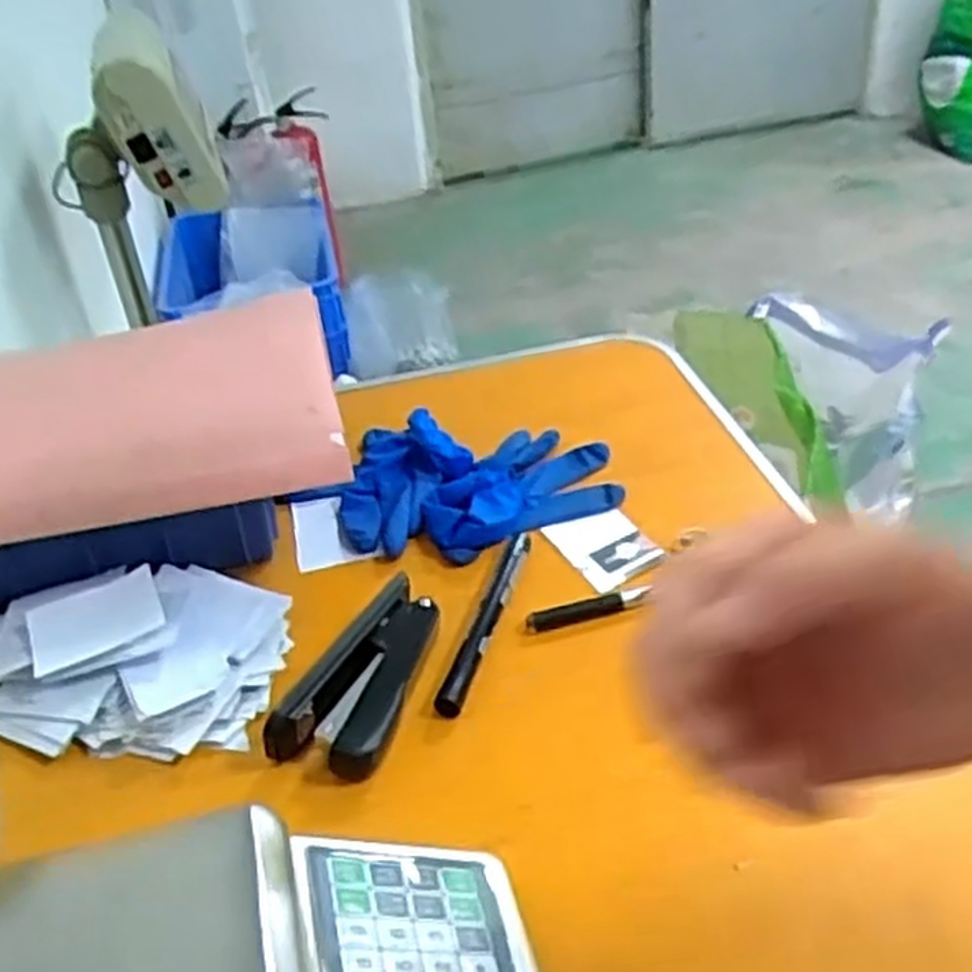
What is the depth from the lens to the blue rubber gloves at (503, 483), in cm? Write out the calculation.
Edge pixels: (354, 472), (622, 502)
Physical size across the view ≈ 19.1 cm
Apparent size = √((622 − 354)² + (502 − 472)²) = 270 px
Focal length ≈ 1010 px
Depth = focal length × physical size ÷ apparent size = 1010 × 19.1 ÷ 270 = 71.4 cm
